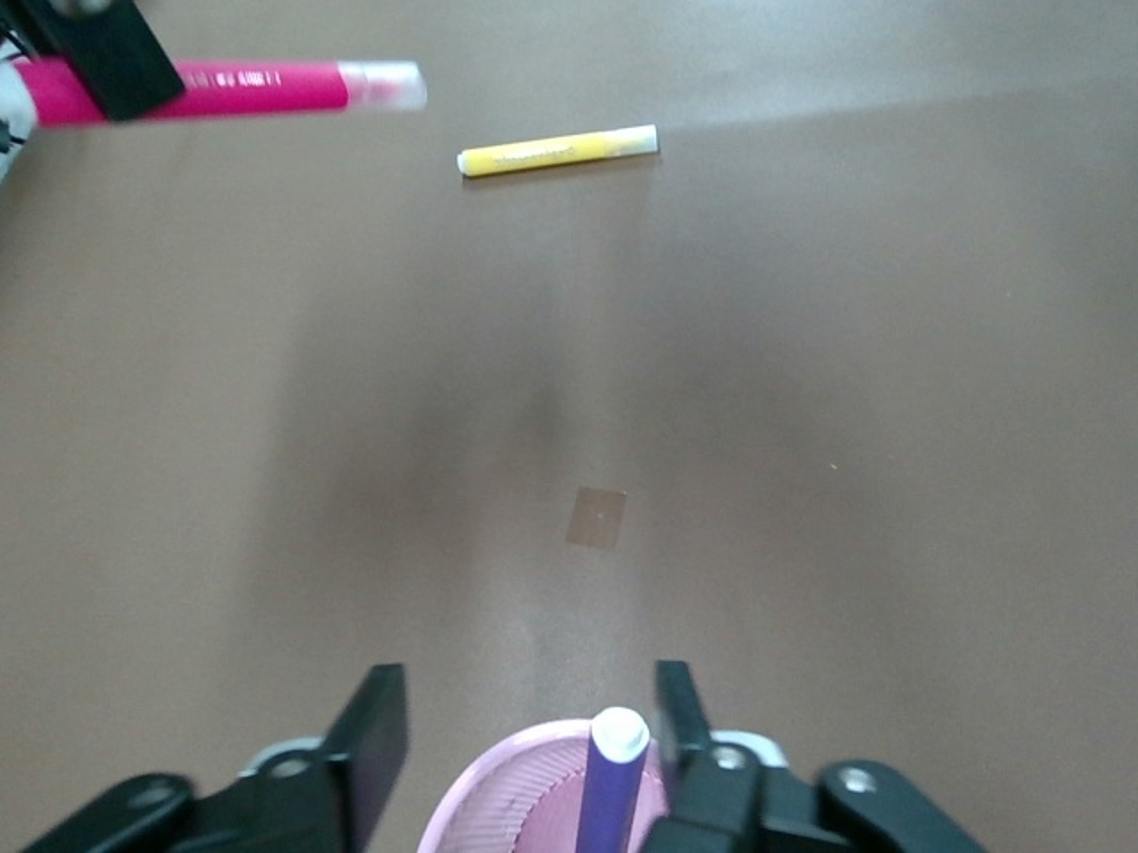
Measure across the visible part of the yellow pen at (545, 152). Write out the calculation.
Physical span ≈ 13.3 cm
Edges: (457, 165), (656, 138)
Span in the image = √((656 − 457)² + (165 − 138)²) = 201 px
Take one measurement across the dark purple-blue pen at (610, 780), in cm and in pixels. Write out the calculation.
Physical span ≈ 1.1 cm
Edges: (585, 778), (638, 784)
Span in the image = √((638 − 585)² + (784 − 778)²) = 53 px
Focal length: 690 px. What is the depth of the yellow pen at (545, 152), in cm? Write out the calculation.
Depth = focal length × physical span / span in the image = 690 × 13.3 / 201 = 45.7 cm
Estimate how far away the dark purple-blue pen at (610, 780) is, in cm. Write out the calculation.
Depth = focal length × physical span / span in the image = 690 × 1.1 / 53 = 14.3 cm
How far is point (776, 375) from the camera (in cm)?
35.7
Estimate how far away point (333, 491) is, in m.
0.359
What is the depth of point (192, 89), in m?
0.235
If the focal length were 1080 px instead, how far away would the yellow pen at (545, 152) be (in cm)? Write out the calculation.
Depth = focal length × physical span / span in the image = 1080 × 13.3 / 201 = 71.5 cm
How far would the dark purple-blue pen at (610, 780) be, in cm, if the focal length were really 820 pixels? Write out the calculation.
Depth = focal length × physical span / span in the image = 820 × 1.1 / 53 = 17.0 cm
